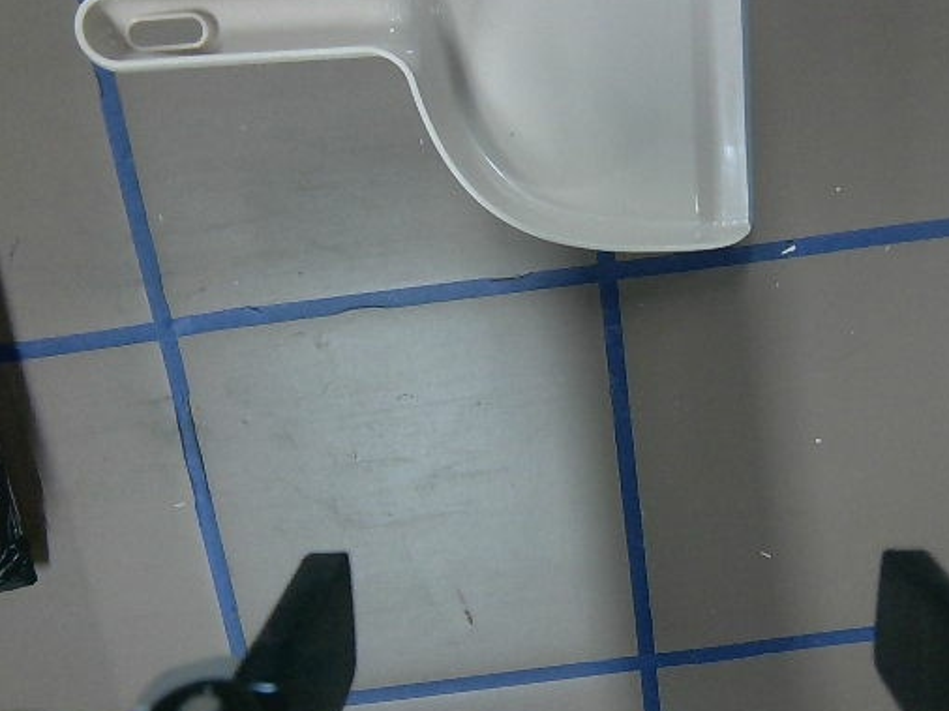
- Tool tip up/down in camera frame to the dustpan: up
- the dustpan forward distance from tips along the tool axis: 310 mm
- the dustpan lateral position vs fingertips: left: 15 mm
